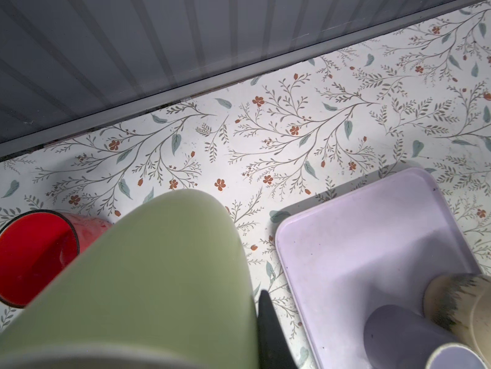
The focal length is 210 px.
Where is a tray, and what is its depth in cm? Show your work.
Pixel: (363, 249)
Endpoints: (297, 305), (463, 237)
Size in the image = √((463 - 297)² + (305 - 237)²) = 179 px
Real size ≈ 26.7 cm
Distance = focal length × real size / size in the image = 210 × 26.7 / 179 = 31.3 cm
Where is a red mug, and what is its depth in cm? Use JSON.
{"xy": [36, 245], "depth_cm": 25.0}
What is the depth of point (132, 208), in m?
0.30
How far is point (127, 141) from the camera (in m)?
0.32
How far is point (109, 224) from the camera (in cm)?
29.6
